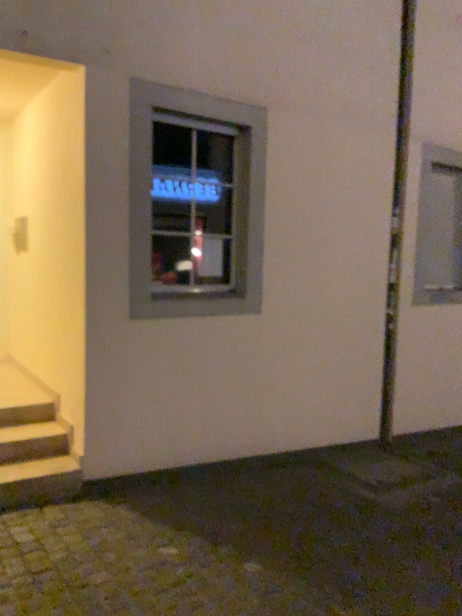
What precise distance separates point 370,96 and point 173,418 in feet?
10.3

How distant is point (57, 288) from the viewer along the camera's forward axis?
3809 mm

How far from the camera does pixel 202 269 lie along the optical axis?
12.5ft

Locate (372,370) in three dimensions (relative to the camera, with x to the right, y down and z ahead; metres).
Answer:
(1.31, 0.63, 4.75)

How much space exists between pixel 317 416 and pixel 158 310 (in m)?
1.79

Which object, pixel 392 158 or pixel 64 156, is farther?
pixel 392 158

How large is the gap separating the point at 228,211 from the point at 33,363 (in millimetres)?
2323

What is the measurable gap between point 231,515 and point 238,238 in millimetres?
1945

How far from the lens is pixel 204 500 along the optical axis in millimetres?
3330

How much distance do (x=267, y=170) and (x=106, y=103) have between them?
1304mm

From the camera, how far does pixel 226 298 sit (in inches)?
151

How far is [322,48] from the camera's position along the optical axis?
4.11 m

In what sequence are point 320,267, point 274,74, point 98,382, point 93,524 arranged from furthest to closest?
point 320,267, point 274,74, point 98,382, point 93,524

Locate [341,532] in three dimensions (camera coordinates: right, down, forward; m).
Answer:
(0.66, 1.37, 3.09)

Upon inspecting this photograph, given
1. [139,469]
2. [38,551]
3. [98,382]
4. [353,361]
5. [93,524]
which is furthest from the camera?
[353,361]

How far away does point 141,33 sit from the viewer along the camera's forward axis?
3281mm

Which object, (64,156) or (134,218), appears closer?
(134,218)

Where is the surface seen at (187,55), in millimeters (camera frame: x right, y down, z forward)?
(-283, -1643, 3471)

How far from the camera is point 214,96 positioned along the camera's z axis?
3.62 m

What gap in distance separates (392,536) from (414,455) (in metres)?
1.86

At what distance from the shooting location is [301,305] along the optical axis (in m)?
4.22

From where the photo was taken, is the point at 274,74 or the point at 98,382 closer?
the point at 98,382

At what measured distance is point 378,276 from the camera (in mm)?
4684
